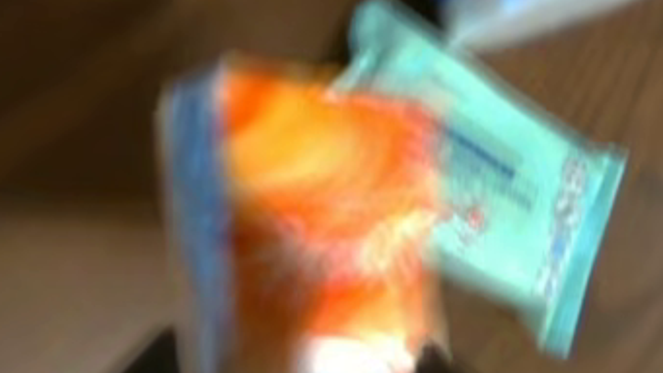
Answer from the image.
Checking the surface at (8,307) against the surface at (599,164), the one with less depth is the surface at (8,307).
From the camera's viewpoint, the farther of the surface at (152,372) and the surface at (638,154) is the surface at (638,154).
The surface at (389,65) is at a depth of 8.8 in.
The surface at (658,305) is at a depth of 11.6 in.
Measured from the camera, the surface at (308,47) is 8.9 in away.
